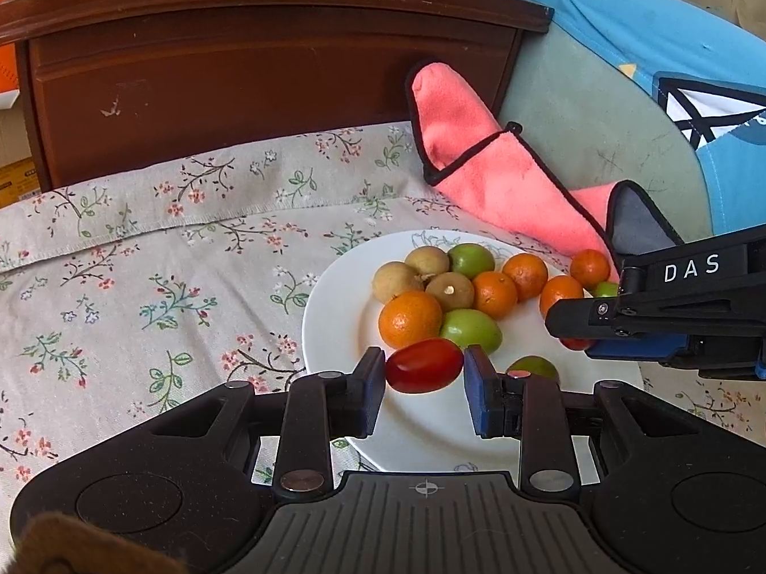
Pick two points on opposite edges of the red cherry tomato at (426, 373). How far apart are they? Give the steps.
Actual size ≈ 1.8 cm
Endpoints: (416, 342), (433, 391)
Size in pixels = √((433 - 416)² + (391 - 342)²) = 52 px
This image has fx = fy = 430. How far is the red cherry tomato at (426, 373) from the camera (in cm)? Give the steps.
Depth = focal length × actual size / size in pixels = 430 × 1.8 / 52 = 14.9 cm
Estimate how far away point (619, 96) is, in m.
0.34
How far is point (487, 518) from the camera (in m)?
0.05
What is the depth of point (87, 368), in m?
0.17
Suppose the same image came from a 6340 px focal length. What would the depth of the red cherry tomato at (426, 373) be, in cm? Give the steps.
Depth = focal length × actual size / size in pixels = 6340 × 1.8 / 52 = 219.5 cm
